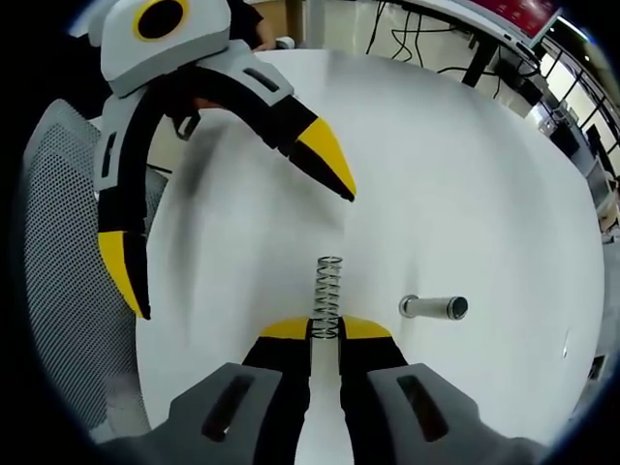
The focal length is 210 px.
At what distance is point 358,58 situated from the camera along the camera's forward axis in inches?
9.30

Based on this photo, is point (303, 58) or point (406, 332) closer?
point (406, 332)

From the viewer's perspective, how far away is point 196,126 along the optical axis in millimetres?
184

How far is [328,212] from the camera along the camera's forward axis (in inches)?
5.82

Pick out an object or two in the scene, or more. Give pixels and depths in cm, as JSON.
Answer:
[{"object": "spring", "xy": [328, 285], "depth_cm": 12.5}]

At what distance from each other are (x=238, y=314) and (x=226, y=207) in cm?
8.1

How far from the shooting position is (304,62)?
8.95 inches

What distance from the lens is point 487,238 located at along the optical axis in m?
0.14

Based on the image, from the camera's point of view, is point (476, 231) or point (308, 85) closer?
point (476, 231)

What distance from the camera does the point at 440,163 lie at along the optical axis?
0.17 m

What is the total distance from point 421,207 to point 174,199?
215 mm

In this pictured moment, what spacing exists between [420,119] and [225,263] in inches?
9.48

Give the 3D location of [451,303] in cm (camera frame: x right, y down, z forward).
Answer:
(6.1, 3.5, 7.4)

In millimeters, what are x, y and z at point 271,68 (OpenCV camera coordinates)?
(-29, -98, 95)

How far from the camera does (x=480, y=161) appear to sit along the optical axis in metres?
0.17

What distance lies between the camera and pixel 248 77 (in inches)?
3.50

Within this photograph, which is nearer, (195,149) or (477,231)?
(477,231)

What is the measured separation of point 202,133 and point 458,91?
386 mm
